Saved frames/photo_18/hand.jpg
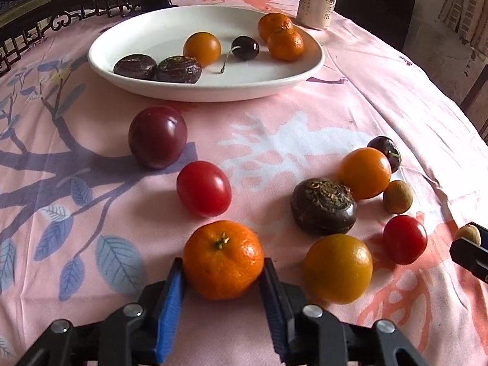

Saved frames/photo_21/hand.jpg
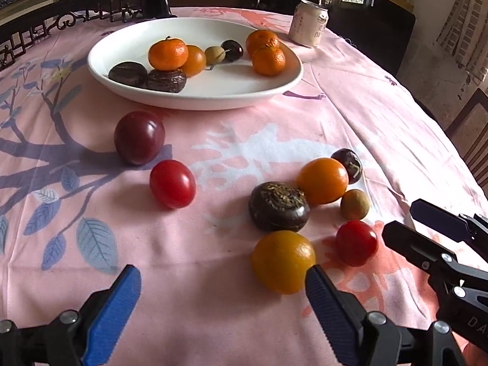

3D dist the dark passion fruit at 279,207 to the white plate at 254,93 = 10.5 centimeters
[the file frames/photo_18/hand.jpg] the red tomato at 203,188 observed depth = 13.1 centimeters
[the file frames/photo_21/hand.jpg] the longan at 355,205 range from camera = 16.6 centimeters
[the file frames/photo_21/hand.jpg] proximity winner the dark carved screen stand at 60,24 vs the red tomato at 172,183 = the red tomato
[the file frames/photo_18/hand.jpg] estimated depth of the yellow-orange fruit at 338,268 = 10.5 centimeters
